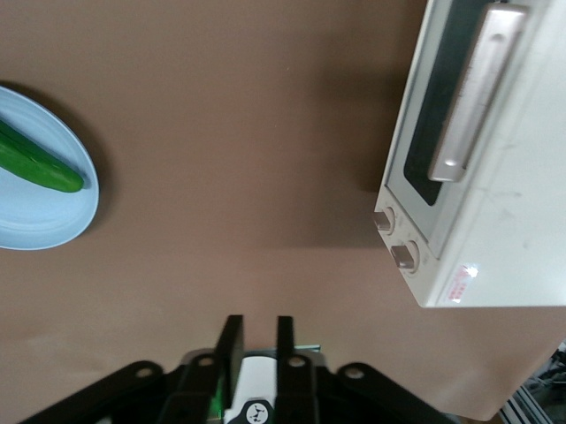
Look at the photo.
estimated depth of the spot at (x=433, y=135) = 34.6cm
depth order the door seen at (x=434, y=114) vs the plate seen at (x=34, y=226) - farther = the plate
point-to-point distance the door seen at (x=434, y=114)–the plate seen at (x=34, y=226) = 53.2cm
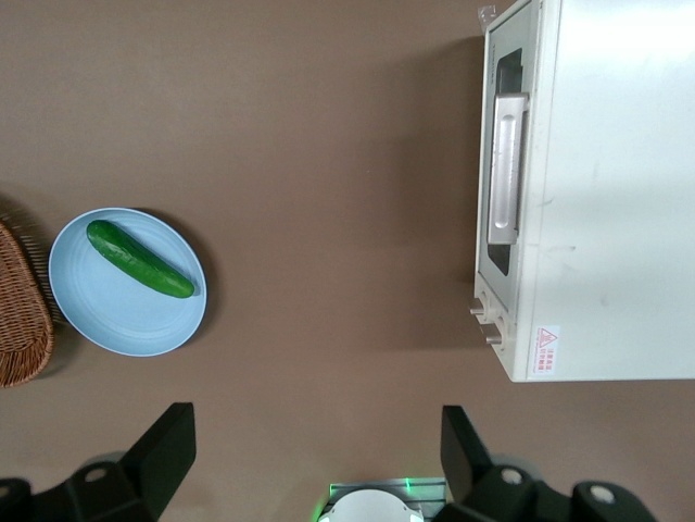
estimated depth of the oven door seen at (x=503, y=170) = 37.3cm
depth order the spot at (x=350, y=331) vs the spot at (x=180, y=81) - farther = the spot at (x=350, y=331)
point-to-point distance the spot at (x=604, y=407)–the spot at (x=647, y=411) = 7.2cm
